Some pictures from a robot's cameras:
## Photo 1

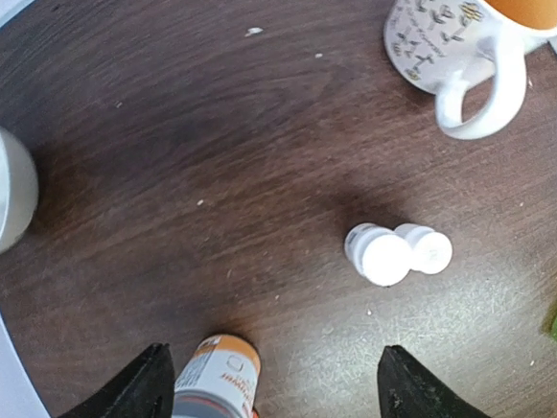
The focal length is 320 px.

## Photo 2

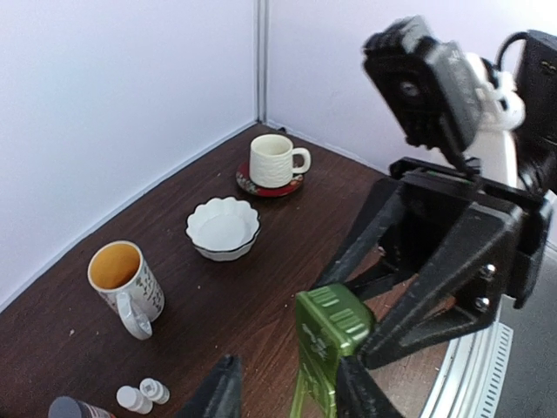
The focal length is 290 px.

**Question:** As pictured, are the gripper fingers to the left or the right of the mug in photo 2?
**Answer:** right

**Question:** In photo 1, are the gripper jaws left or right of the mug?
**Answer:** left

